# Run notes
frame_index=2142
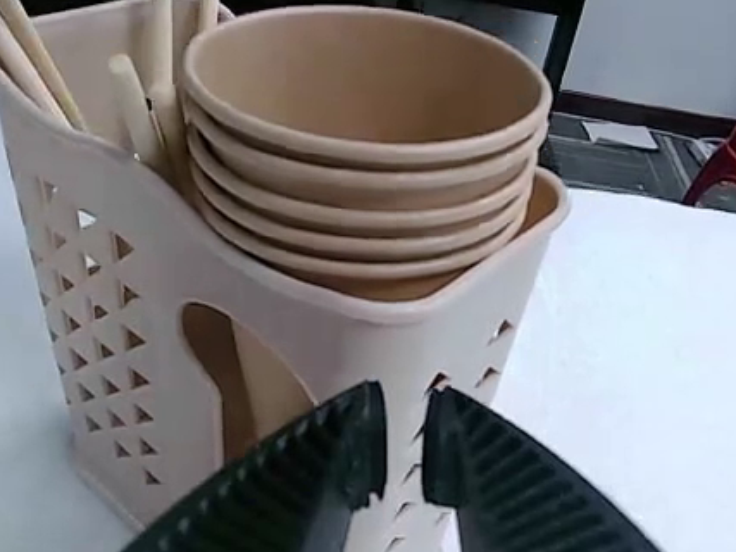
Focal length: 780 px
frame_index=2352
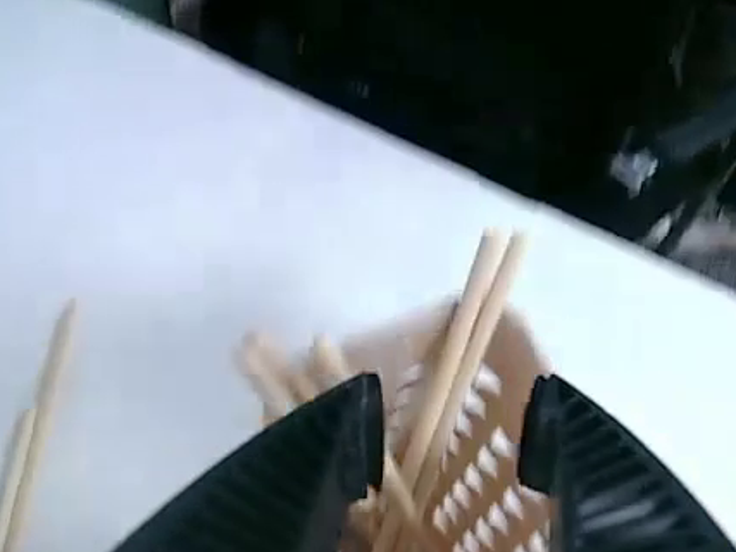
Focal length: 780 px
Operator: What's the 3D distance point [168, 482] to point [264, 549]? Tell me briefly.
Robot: Around 25.1 cm.
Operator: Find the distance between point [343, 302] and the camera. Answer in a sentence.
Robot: I'd say 38.9 cm.
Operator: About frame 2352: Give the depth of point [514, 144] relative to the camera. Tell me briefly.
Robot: 73.0 cm or so.
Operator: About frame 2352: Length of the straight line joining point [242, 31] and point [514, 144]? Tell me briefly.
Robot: approx 34.1 cm
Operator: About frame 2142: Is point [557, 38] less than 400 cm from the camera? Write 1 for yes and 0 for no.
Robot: 1
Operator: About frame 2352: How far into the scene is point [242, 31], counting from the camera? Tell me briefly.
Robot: Approximately 87.4 cm.
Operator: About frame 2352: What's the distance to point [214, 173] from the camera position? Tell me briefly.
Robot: About 42.7 cm.
